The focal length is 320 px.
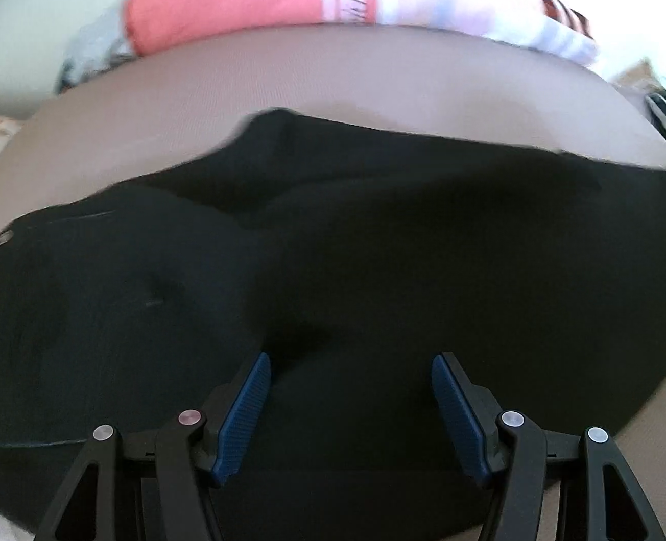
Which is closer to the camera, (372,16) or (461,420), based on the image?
(461,420)

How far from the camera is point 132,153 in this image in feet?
0.664

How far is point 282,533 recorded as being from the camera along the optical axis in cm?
8.0

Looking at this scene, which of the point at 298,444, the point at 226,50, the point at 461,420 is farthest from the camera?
the point at 226,50

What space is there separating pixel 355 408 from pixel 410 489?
38 mm

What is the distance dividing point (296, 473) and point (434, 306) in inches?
3.40

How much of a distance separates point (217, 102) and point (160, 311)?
0.663 feet

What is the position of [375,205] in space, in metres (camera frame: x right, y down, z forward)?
(0.020, -0.031, 0.148)

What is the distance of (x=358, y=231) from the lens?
0.141 meters

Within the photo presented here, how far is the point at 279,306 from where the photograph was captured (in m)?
0.124

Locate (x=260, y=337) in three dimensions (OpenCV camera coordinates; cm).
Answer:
(-2.9, 2.6, 11.9)

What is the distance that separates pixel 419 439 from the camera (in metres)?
0.101

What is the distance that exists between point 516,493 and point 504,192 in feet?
0.530

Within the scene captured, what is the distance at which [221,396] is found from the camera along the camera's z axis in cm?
8.1

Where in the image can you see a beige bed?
(349, 76)

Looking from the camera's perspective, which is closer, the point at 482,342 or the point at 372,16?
the point at 482,342

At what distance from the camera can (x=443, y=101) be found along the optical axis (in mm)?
238

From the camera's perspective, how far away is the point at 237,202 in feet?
0.497
